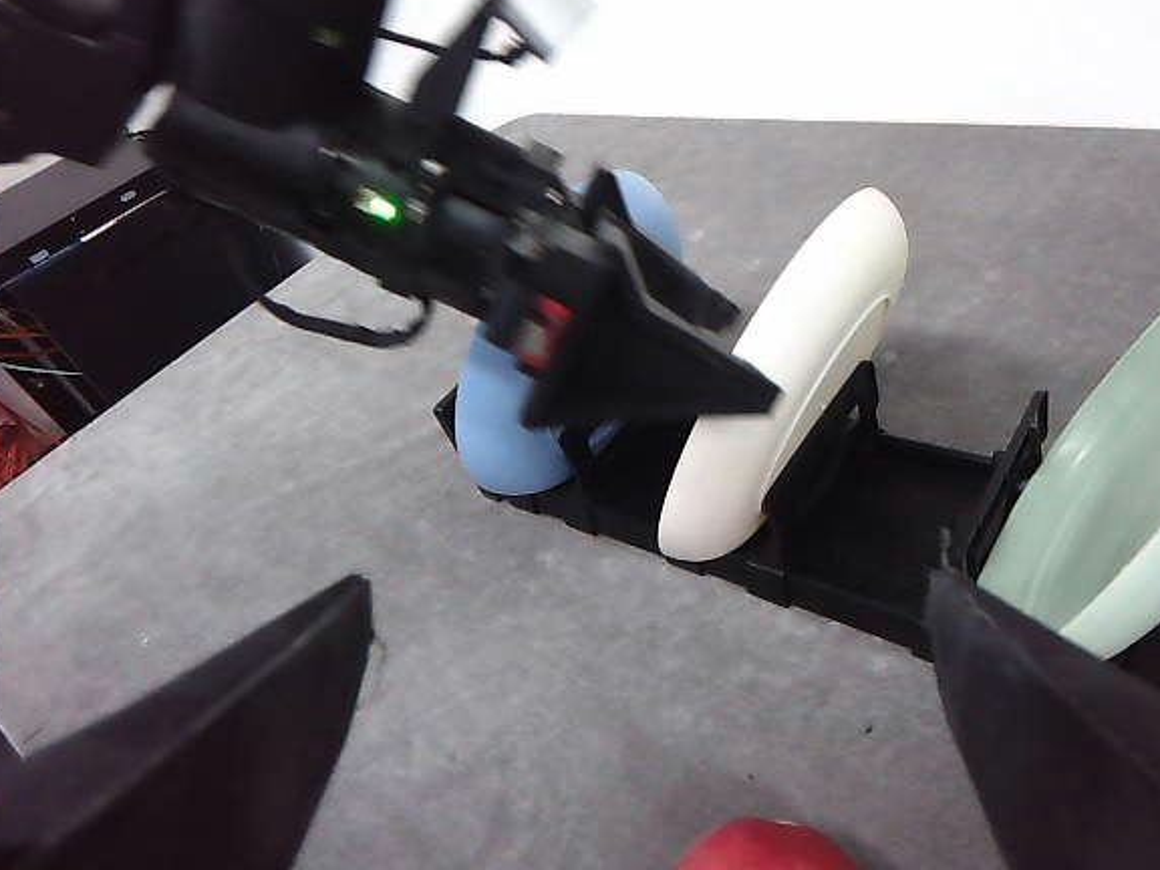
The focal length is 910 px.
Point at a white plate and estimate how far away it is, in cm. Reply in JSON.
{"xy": [816, 327], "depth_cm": 32.0}
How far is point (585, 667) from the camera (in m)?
0.47
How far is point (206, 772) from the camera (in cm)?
8.4
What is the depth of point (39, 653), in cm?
60.9
